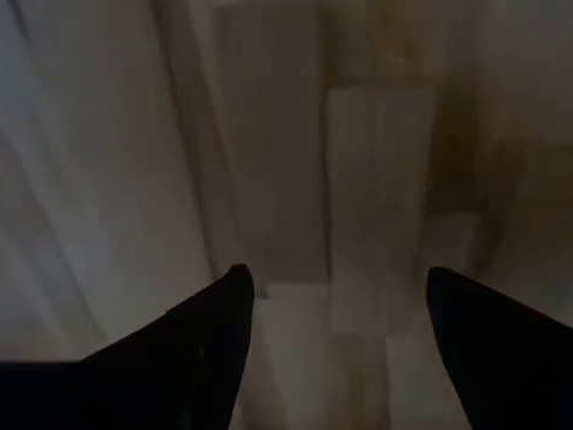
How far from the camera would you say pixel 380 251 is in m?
0.122

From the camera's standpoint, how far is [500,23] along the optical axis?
0.290 feet

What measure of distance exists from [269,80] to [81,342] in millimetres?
136

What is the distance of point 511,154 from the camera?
0.102m

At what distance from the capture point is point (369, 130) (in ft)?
0.338

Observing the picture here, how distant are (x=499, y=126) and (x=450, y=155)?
14 mm

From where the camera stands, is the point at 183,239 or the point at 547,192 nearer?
the point at 547,192

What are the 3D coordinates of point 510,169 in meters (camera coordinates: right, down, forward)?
(0.063, -0.013, 0.104)

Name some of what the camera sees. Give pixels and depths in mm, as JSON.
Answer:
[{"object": "pale wooden block", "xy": [379, 204], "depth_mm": 113}]

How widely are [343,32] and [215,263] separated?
0.084m

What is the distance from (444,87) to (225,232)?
7.9 cm

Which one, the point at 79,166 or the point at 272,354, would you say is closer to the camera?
the point at 79,166

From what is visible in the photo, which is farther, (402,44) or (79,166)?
(79,166)

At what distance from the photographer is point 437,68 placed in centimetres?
9.6

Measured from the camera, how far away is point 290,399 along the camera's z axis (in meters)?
0.166

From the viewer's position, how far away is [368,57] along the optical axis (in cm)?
9.7

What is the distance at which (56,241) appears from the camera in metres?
0.142

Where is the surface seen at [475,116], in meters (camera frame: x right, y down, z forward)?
(0.050, -0.026, 0.099)
